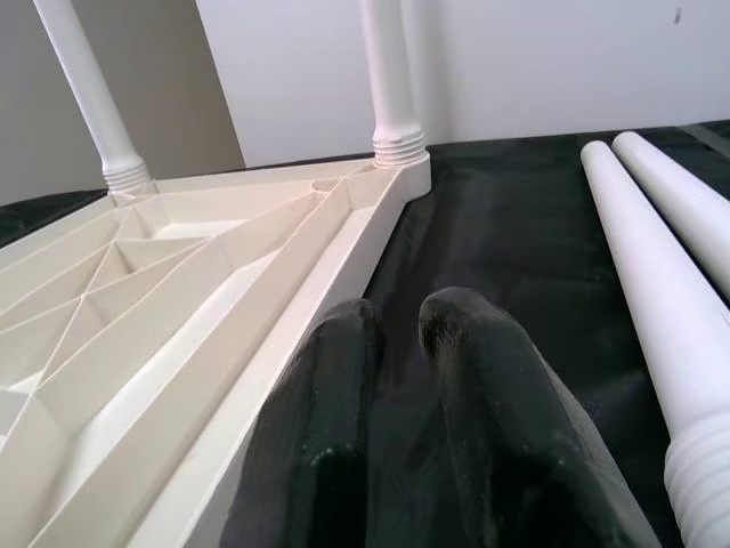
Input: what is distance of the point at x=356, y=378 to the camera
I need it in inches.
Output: roughly 2.6 inches
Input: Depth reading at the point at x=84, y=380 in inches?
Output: roughly 9.3 inches
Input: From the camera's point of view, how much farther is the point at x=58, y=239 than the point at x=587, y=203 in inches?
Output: roughly 3.6 inches
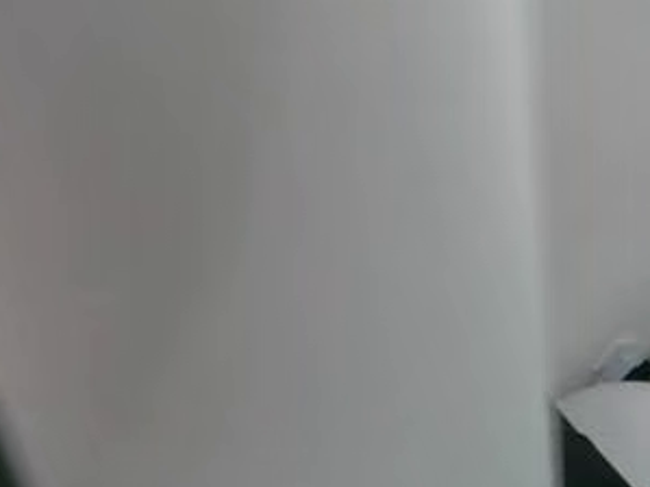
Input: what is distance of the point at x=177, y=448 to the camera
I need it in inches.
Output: roughly 2.8 inches
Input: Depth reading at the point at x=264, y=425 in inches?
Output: roughly 2.7 inches
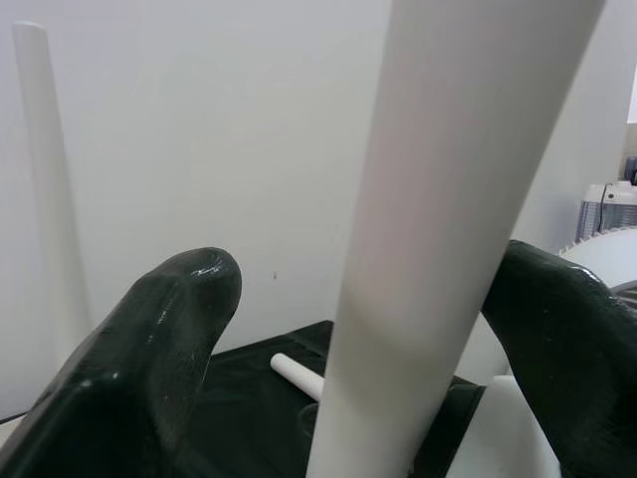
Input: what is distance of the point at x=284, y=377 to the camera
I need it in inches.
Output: roughly 22.1 inches
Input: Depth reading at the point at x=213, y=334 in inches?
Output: roughly 3.3 inches
